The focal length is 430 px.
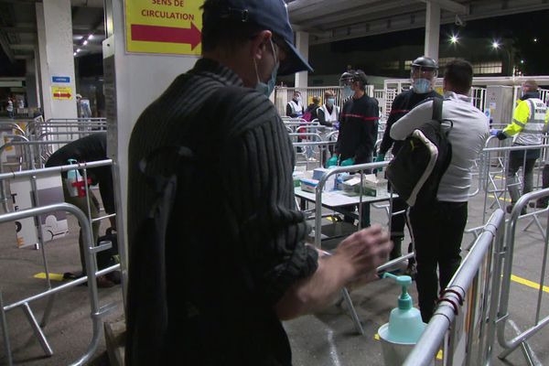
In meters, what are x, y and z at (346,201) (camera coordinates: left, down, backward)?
(-0.62, 0.16, -3.74)

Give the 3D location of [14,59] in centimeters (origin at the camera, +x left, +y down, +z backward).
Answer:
(2411, -1148, -3991)

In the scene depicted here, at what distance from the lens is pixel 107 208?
430 centimetres

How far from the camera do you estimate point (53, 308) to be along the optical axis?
3660 millimetres

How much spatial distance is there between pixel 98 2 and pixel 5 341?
15.5 metres

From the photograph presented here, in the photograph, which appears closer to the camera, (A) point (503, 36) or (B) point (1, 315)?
(B) point (1, 315)

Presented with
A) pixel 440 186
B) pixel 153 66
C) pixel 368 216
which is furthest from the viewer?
pixel 368 216

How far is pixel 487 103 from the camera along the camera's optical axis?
1134cm

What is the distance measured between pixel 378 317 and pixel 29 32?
2596 centimetres

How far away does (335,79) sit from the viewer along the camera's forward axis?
30469 millimetres

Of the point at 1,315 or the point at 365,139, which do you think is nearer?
the point at 1,315

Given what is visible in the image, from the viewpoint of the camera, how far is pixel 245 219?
2.82ft

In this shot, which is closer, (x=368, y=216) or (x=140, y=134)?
(x=140, y=134)

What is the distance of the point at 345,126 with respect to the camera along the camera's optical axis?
5.16m

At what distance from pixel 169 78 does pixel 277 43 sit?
1.41m

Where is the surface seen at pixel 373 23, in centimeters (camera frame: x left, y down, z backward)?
(-432, -694, -1873)

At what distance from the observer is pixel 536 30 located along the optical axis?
20500 millimetres

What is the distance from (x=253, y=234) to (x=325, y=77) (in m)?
31.7

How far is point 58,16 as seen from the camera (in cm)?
1206

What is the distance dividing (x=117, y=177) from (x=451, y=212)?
2065 millimetres

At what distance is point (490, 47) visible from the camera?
28.1m

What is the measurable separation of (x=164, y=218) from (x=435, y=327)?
0.69 metres

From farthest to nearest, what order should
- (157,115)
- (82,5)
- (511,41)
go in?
(511,41)
(82,5)
(157,115)
